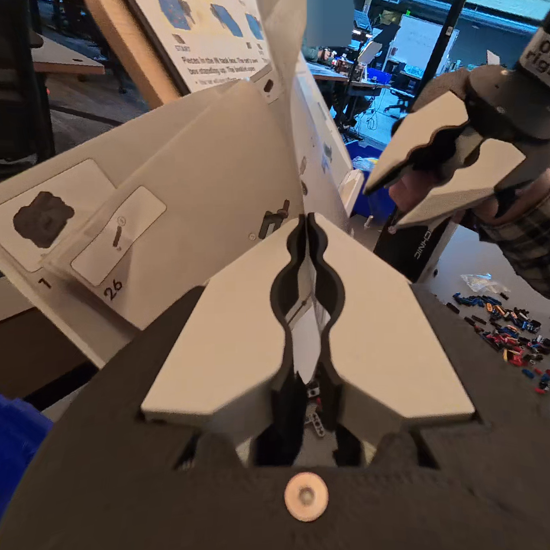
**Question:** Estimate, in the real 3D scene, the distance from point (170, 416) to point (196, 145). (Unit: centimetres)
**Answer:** A string stretched from point (170, 416) to point (196, 145) would measure 16.5 cm.

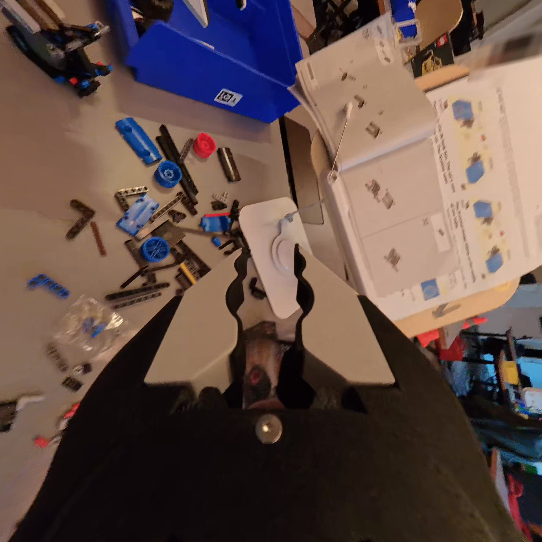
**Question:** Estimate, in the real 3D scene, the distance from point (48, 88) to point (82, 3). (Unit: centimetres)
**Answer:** A string stretched from point (48, 88) to point (82, 3) would measure 13.4 cm.

